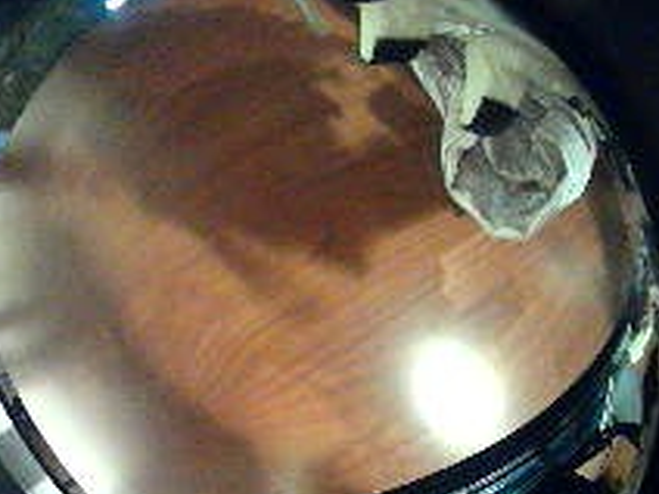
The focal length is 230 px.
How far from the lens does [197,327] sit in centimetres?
12.3

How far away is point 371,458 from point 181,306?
0.562 ft

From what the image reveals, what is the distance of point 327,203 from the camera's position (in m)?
0.13

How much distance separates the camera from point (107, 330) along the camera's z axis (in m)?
0.12

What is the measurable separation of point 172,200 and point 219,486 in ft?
0.79

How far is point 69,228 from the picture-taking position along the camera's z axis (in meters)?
0.12

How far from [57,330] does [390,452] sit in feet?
1.05

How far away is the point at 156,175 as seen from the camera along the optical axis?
0.425 feet

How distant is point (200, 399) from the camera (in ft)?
0.39

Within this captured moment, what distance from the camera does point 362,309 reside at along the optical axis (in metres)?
0.13

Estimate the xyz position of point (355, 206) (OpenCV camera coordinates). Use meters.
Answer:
(0.014, -0.022, 0.133)

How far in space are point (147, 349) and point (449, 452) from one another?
241mm

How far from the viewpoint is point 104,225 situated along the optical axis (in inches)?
4.93

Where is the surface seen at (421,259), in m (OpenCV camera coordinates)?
(0.050, 0.004, 0.133)

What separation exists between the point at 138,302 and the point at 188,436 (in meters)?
0.12

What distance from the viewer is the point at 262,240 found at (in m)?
0.13

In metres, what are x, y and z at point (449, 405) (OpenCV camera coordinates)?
(0.087, 0.092, 0.128)

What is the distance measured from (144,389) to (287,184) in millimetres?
183
